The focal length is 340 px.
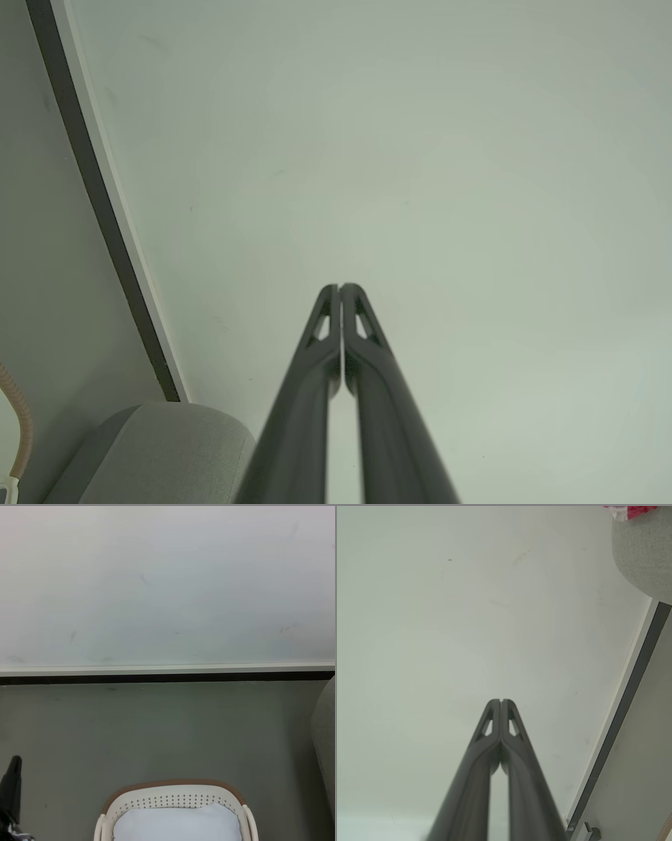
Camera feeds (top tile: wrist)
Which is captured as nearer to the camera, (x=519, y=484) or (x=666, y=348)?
(x=666, y=348)

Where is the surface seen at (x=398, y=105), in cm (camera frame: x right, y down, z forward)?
(10.3, -23.9, 56.6)

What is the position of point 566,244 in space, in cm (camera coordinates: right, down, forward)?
(45.8, -1.5, 67.3)

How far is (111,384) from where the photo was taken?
2.353ft

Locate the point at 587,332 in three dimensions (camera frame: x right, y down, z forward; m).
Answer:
(0.585, 0.187, 0.771)

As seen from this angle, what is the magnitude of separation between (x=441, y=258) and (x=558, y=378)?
1.620 feet

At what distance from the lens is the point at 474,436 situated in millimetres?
970

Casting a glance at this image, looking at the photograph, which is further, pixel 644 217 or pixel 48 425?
pixel 644 217

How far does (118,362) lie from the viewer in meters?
0.74

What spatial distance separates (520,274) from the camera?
0.71 metres

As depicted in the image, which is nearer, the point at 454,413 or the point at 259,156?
the point at 259,156

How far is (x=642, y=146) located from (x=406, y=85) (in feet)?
1.40

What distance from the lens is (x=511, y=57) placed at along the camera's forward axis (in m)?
0.53

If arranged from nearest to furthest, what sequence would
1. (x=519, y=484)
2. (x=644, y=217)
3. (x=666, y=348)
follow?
(x=644, y=217) → (x=666, y=348) → (x=519, y=484)

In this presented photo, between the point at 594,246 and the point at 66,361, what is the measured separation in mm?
1039

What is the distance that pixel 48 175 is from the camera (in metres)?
0.57

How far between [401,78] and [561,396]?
887mm

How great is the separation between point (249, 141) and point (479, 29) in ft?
1.31

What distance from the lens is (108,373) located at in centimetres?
70.9

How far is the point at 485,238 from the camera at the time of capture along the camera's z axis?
0.68 meters

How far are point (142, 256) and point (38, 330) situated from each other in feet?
0.76

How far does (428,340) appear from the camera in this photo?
2.638 feet

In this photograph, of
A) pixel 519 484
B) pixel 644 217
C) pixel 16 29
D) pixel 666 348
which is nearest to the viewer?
pixel 16 29
